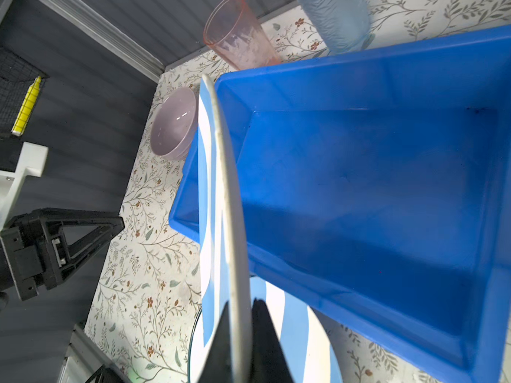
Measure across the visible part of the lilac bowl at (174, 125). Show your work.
Physical span: about 15.4 cm
Edges: (162, 158), (188, 87)
Span in pixels = sqrt((188 - 162)^2 + (158 - 87)^2) = 76 px
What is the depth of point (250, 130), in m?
0.46
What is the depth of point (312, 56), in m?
0.43
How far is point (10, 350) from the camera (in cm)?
56.4
